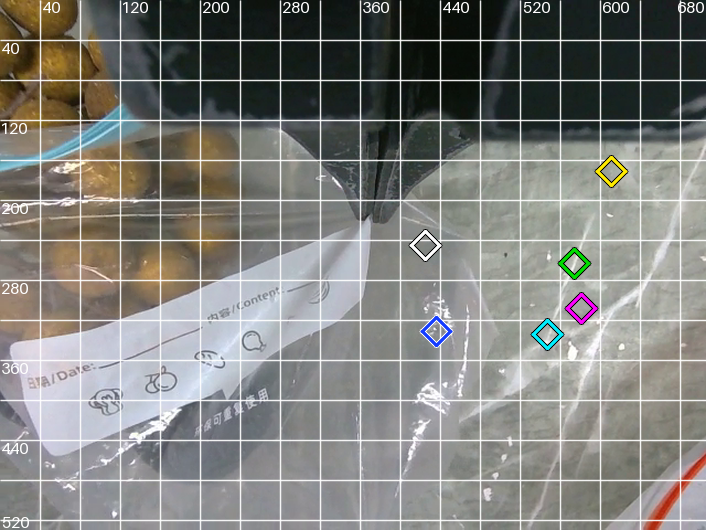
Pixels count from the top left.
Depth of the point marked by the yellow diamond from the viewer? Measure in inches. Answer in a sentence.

The point marked by the yellow diamond has a depth from the camera of 7.1 in.

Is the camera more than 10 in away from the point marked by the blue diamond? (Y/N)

N

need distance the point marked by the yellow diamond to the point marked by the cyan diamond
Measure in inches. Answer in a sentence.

As the crow flies, the point marked by the yellow diamond to the point marked by the cyan diamond is 3.0 in.

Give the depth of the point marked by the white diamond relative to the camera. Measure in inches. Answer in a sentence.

In this image, the depth of the point marked by the white diamond is roughly 7.7 in.

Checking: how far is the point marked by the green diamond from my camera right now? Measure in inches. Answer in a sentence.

Relative to the camera, the point marked by the green diamond sits at a depth of 7.4 in.

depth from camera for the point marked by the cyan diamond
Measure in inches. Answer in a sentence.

The camera is separated from the point marked by the cyan diamond by 7.7 in.

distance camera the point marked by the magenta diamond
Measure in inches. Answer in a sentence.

The estimated depth of the point marked by the magenta diamond from the camera is 7.5 in.

